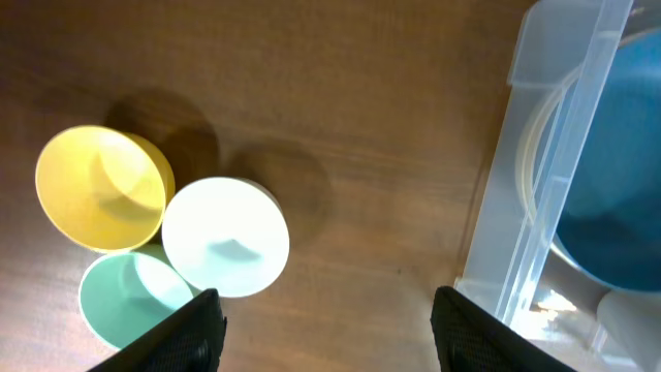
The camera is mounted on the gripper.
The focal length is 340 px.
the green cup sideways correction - 22.4 centimetres left
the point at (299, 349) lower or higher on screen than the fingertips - lower
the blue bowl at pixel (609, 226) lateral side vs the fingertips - right
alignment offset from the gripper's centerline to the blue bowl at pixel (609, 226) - 26.3 centimetres right; 9.9 centimetres down
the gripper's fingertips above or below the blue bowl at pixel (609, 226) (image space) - below
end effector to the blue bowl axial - 19.4 centimetres
